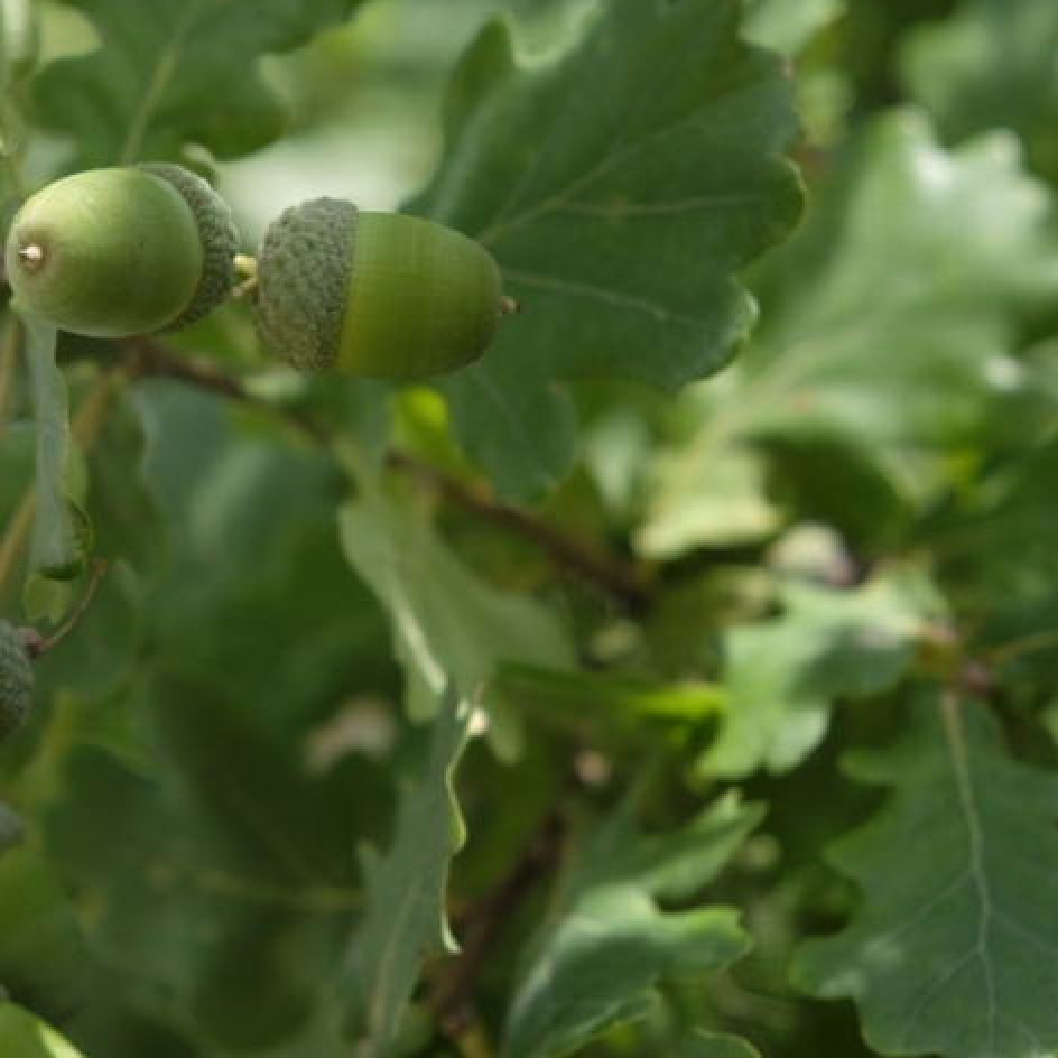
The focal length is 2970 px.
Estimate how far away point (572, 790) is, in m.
0.371
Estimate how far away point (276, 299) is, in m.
0.295
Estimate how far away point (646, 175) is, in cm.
33.6
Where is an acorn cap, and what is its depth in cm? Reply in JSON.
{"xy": [305, 283], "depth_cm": 29.3}
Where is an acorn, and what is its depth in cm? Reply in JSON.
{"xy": [373, 292], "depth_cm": 29.3}
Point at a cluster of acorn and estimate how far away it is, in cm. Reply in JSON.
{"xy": [288, 281], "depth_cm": 29.3}
